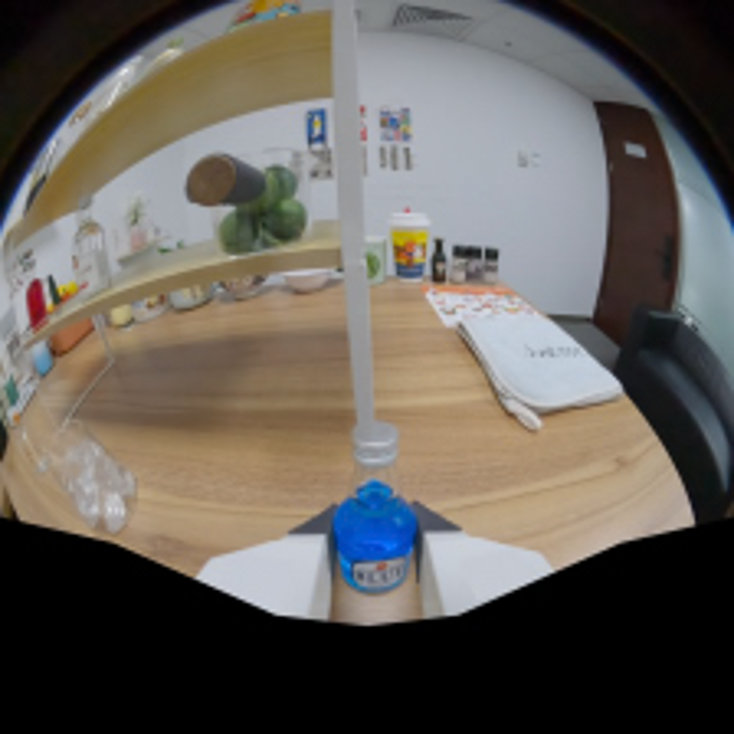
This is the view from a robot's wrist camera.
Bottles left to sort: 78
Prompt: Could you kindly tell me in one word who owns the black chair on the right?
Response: Unknown

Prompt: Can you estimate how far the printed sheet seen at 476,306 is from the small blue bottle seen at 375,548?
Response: ~469 mm

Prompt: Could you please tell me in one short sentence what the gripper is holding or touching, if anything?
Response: The gripper is holding a clear bottle of blue liquid with a silver cap.

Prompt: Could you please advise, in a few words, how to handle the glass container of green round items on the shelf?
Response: Gently, keeping it upright.

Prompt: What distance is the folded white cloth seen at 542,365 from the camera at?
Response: ~285 mm

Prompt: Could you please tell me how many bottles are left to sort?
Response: There are 78 bottles left to sort.

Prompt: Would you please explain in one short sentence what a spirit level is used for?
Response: A spirit level is used to check whether a surface is perfectly horizontal or vertical.

